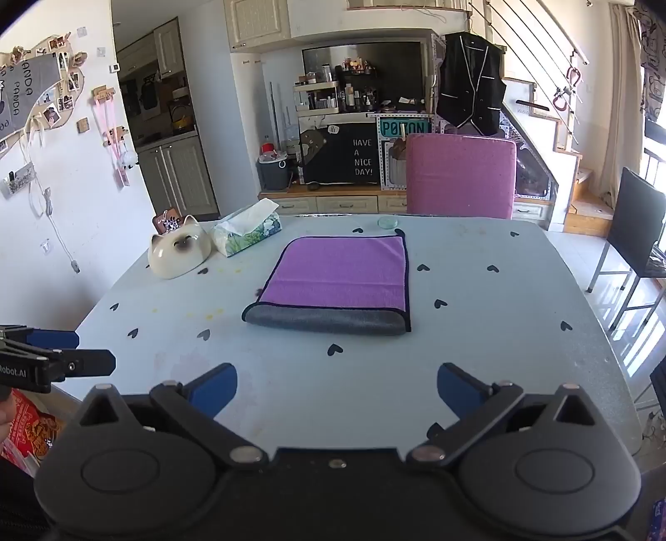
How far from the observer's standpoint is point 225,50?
5.475ft

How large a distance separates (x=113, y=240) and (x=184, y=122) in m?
1.584

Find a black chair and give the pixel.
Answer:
(637, 232)

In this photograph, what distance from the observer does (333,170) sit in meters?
2.304

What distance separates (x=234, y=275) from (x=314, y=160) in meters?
1.873

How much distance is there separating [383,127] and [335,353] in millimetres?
1939

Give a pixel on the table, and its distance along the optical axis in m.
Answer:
(500, 354), 0.448 m

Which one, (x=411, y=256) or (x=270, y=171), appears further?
(x=270, y=171)

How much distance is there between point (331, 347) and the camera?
505 millimetres

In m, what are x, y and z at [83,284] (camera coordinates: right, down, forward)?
(-1.085, -0.018, 0.977)

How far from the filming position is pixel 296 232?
825 mm

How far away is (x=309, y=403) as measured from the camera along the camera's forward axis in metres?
0.423

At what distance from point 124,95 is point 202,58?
4.581 ft

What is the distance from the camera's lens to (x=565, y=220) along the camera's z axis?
6.666ft

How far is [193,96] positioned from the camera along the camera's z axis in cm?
194.0

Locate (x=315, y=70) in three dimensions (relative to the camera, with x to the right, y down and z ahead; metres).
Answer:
(-0.198, -1.793, 2.076)

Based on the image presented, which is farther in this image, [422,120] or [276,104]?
[276,104]

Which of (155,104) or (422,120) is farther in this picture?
(155,104)

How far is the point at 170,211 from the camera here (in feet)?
2.320
